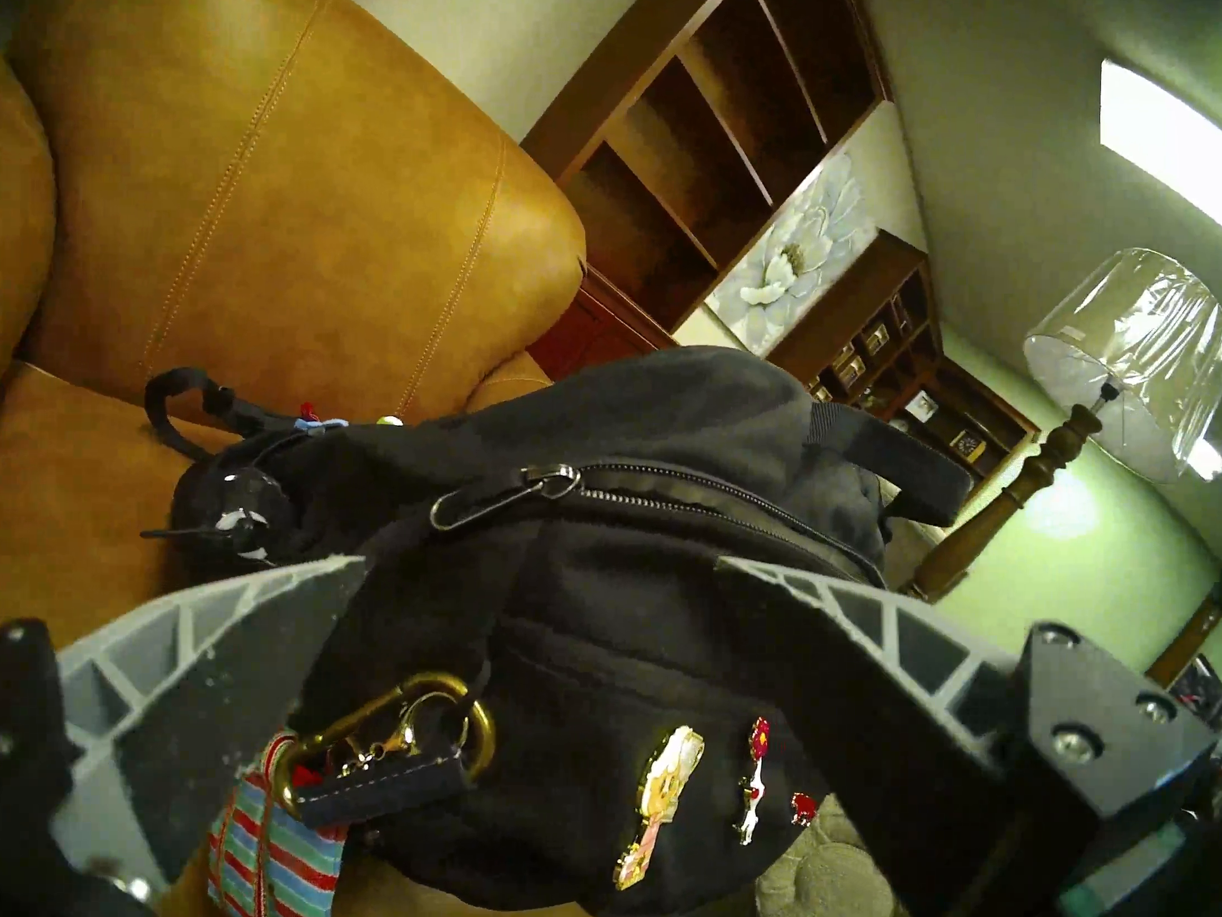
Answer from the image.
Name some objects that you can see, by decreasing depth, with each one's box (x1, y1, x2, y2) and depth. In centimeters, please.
wooden bookshelf: [768, 232, 1037, 490]; 324.1 cm
white flower painting: [706, 153, 877, 357]; 263.8 cm
red enamel pin: [735, 718, 769, 846]; 18.8 cm
gold enamel pin: [613, 725, 704, 890]; 15.5 cm
brass carabiner: [271, 672, 496, 818]; 14.7 cm

